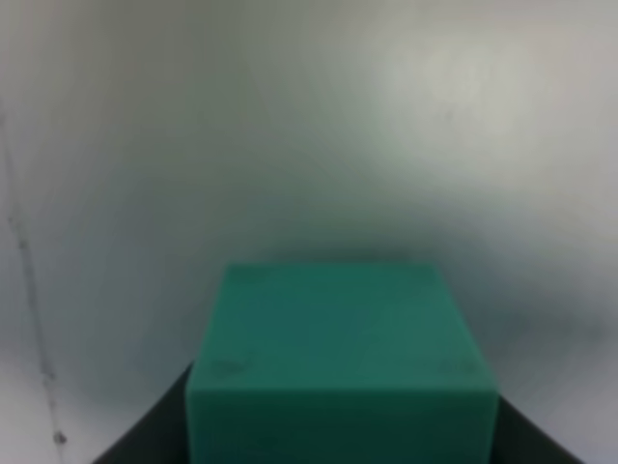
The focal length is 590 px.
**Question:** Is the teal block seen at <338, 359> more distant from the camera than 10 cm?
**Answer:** no

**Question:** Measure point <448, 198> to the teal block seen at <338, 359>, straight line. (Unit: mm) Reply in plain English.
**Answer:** Measured point to point, point <448, 198> and the teal block seen at <338, 359> are 41 mm apart.

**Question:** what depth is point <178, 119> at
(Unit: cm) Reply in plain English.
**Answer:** Point <178, 119> is at a depth of 10.8 cm.

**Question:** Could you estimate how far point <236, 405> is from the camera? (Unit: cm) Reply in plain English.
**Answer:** The distance from the camera to point <236, 405> is 8.0 cm.

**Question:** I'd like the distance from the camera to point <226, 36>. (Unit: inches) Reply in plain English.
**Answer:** From the viewpoint of this photo, point <226, 36> is 4.0 in away.

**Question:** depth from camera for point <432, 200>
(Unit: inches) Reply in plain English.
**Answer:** The estimated depth of point <432, 200> from the camera is 4.4 in.

